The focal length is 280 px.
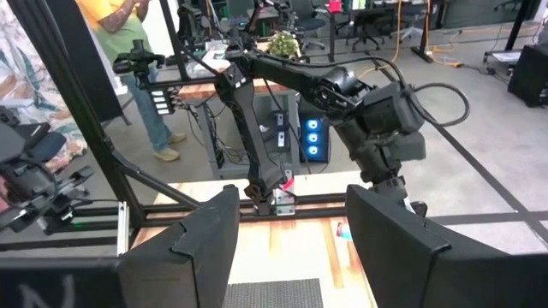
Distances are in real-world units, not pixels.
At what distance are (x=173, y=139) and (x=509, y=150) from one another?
9.957ft

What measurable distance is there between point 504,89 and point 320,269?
12.327 feet

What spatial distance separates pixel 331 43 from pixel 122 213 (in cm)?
445.4

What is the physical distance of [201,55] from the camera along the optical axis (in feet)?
7.284

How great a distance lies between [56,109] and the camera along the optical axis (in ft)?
9.127

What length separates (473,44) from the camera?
4.514 metres

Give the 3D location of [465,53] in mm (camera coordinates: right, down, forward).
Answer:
(2947, -1492, 4194)

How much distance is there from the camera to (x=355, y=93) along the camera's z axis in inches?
17.65

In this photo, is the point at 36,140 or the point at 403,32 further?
the point at 403,32

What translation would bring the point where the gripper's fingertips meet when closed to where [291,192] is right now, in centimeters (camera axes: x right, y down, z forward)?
(4.6, 10.1, 71.1)

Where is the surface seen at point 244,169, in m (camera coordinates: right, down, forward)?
(-0.204, 0.136, 2.052)

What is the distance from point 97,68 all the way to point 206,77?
2.046 m

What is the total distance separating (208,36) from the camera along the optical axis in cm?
219.9

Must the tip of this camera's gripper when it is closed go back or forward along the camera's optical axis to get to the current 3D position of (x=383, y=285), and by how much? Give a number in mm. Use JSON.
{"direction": "back", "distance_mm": 29}

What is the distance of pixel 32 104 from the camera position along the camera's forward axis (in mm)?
2532

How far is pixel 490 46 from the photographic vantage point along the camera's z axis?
4336 mm

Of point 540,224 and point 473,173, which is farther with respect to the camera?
point 473,173

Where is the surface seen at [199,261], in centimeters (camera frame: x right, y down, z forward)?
(-1.6, 2.4, 6.1)

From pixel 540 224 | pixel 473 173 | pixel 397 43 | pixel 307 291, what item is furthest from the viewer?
pixel 397 43

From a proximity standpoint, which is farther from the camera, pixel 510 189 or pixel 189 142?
pixel 189 142

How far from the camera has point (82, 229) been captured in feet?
2.670

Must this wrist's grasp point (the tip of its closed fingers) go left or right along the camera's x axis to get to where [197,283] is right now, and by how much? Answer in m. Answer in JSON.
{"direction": "left", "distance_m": 0.027}

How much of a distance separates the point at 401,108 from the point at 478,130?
2.804 m

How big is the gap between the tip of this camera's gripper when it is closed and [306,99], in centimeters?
37.3

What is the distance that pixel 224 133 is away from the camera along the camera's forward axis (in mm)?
2778

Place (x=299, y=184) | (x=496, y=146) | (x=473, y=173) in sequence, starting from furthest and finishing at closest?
(x=496, y=146), (x=473, y=173), (x=299, y=184)

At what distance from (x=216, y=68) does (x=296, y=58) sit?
0.550 meters
